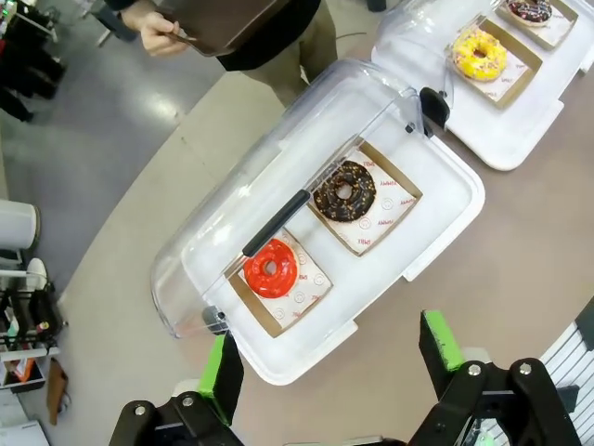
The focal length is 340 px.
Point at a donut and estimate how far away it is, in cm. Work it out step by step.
Location: (347, 209)
Edges: (326, 216), (369, 173)
Size in pixels = sqrt((369 - 326)^2 + (216 - 173)^2) = 61 px
True size ≈ 9.2 cm
Depth = focal length * true size / size in pixels = 340 * 9.2 / 61 = 51.3 cm
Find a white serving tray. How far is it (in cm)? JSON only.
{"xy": [452, 200], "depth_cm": 45.7}
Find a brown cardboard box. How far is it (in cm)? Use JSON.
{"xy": [506, 14], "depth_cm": 42.4}
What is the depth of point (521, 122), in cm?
42.7
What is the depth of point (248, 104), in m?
1.591
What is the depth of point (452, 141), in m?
0.469
